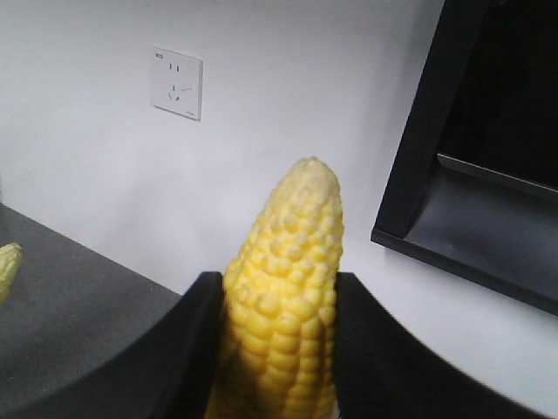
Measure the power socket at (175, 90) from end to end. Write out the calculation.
Actual size ≈ 8.9 cm
Edge pixels: (174, 113), (177, 53)
Apparent size = √((177 − 174)² + (113 − 53)²) = 60 px
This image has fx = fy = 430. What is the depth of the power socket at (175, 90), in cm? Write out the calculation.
Depth = focal length × actual size / apparent size = 430 × 8.9 / 60 = 63.8 cm
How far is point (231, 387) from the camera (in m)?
0.10
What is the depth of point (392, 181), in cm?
46.3
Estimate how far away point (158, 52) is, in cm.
63.0
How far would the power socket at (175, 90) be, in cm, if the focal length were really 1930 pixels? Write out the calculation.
Depth = focal length × actual size / apparent size = 1930 × 8.9 / 60 = 286.3 cm
